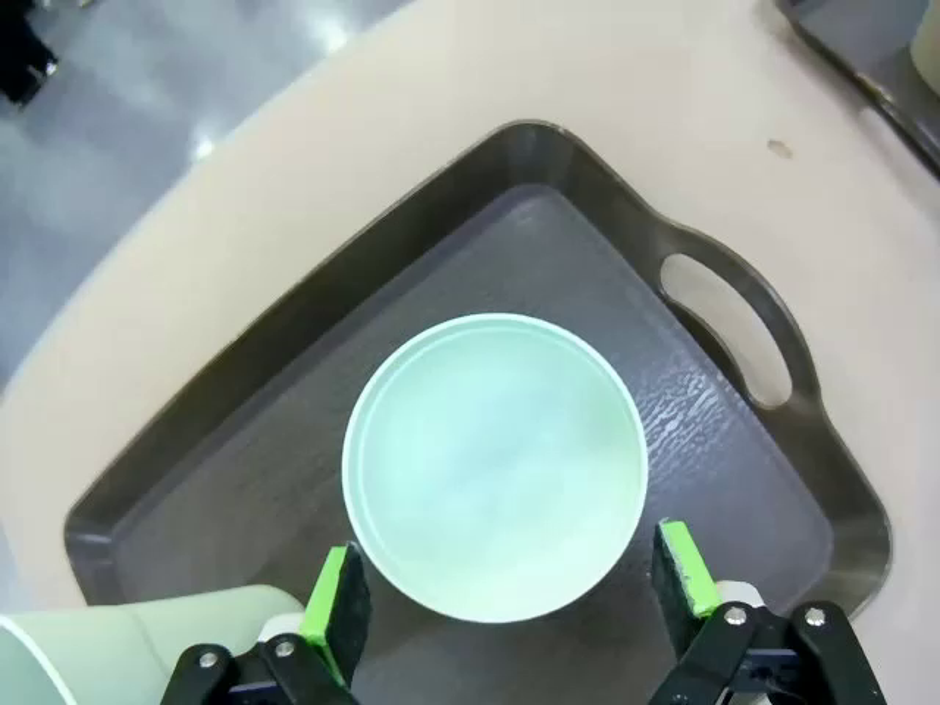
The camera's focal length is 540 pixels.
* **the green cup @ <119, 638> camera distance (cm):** 12.7
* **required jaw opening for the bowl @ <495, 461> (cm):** 11.3
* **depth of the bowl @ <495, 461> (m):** 0.232
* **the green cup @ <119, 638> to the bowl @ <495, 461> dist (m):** 0.167
